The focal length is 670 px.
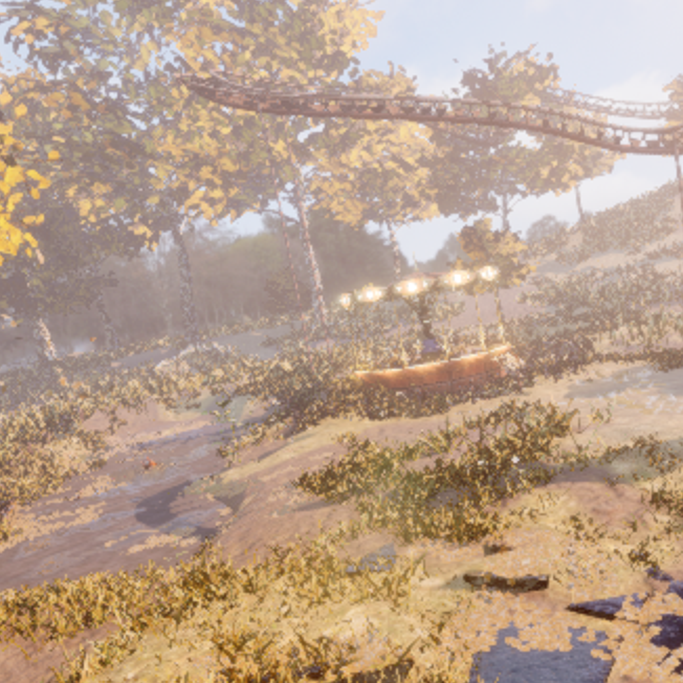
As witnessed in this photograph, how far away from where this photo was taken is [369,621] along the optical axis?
857 cm

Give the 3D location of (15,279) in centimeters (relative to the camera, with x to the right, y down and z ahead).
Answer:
(-2632, -485, 5947)

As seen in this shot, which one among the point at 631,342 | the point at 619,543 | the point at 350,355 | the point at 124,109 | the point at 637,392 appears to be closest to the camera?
the point at 619,543

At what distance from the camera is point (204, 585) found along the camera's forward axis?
9896mm

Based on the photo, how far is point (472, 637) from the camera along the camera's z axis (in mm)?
8047

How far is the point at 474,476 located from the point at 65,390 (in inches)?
2013

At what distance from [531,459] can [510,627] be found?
23.3ft

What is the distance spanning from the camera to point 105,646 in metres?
8.49

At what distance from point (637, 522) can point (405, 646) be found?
474cm

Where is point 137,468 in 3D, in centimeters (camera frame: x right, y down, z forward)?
(-819, 528, 2848)

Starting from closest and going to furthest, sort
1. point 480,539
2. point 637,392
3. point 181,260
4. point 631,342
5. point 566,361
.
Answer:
point 480,539 → point 637,392 → point 566,361 → point 631,342 → point 181,260

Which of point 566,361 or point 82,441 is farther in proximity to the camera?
point 82,441

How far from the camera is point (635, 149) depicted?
103 ft

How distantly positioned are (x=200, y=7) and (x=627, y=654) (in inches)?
2875

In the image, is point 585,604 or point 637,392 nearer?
point 585,604

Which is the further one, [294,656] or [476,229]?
[476,229]

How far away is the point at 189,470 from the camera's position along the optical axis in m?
25.5

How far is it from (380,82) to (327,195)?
1221 cm

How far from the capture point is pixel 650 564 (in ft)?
28.3

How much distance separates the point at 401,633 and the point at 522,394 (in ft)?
57.3

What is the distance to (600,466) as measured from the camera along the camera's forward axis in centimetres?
1326

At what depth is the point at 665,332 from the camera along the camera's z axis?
3086cm

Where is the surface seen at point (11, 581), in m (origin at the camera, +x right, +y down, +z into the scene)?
(-7.39, 5.51, 15.99)
